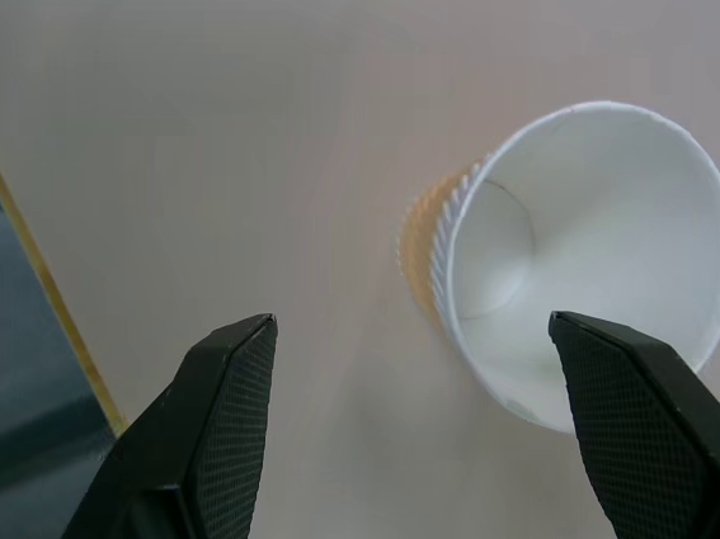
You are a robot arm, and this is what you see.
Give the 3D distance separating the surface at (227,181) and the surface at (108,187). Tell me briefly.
I'd say 1.6 in.

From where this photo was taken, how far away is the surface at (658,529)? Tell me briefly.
About 2.6 in from the camera.

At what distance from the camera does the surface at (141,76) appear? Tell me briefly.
Its depth is about 6.8 in.

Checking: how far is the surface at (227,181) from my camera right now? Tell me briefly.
7.1 in.

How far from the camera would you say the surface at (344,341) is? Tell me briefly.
The camera is 7.5 in from the surface at (344,341).

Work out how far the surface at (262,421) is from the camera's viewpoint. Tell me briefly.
It's 3.6 in away.

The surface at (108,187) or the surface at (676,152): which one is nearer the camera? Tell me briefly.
Pretty sure it's the surface at (676,152).

